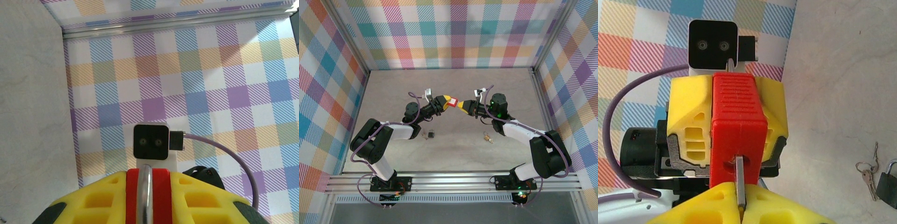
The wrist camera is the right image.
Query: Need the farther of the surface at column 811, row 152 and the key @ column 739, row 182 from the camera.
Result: My answer is the surface at column 811, row 152.
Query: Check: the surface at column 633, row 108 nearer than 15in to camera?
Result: no
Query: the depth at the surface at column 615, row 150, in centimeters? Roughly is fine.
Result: Around 70cm.
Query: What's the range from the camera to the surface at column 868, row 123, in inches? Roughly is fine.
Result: Somewhere near 14in.
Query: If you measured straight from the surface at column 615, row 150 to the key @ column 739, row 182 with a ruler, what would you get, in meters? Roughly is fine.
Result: About 0.73m apart.
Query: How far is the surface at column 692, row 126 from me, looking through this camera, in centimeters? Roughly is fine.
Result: 13cm.
